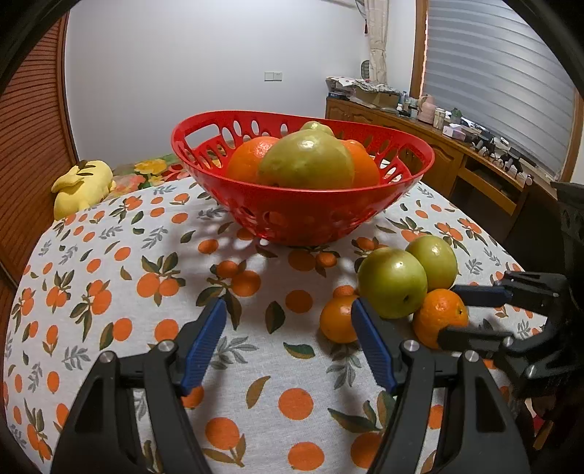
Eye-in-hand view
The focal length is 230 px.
[request] Could you check which is nearer to the camera, the spot at [376, 217] or the spot at [284, 237]?
[reply] spot at [284, 237]
[request] Is the gap between the camera and the spot at [348, 375] smaller than 7.3 cm?
[reply] no
[request] More than 200 cm between the camera and the spot at [444, 141]?
[reply] no
[request] I want to know how far the spot at [156, 224] is from the camera. Measure in centimeters. Digits only.
[reply] 23.0
